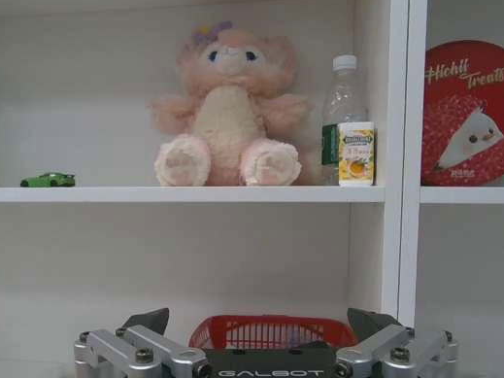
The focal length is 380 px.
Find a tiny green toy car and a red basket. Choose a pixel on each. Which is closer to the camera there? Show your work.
Tiny green toy car: pixel (49, 179), depth ≈ 57.4 cm
Red basket: pixel (272, 331), depth ≈ 69.2 cm
Compare the depths: 57.4 < 69.2
Closer to the camera: tiny green toy car
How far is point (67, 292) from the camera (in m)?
0.75
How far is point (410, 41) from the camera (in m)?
0.41
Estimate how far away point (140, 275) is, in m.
0.73
